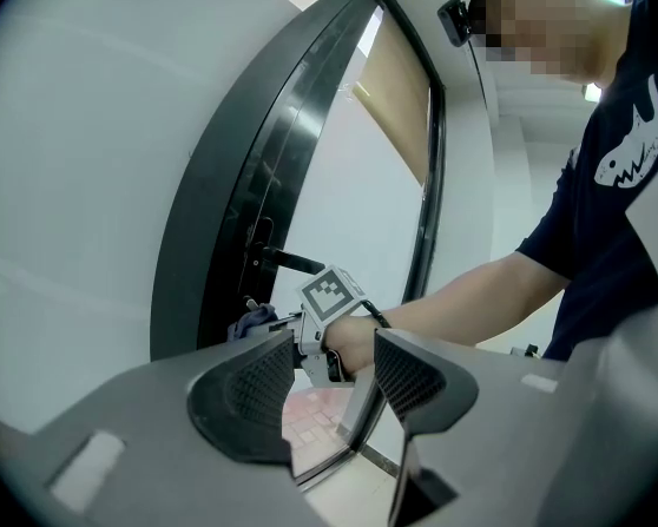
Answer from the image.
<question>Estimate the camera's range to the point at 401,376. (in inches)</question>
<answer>2.8 inches</answer>
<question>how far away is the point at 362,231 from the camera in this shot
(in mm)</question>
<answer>490 millimeters</answer>
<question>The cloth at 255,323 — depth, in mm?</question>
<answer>262 millimeters</answer>
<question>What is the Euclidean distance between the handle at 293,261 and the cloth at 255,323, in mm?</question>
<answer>115 millimeters</answer>
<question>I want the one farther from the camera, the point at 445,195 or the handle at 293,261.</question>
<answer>the point at 445,195</answer>
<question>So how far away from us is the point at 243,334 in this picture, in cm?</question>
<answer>25.5 centimeters</answer>
